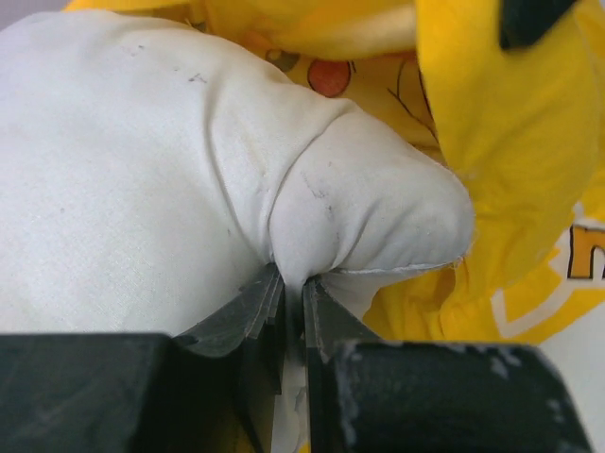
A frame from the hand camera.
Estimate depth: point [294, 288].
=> About 114 millimetres.
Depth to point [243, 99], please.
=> About 121 millimetres.
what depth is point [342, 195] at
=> About 111 millimetres.
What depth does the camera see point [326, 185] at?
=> About 111 millimetres.
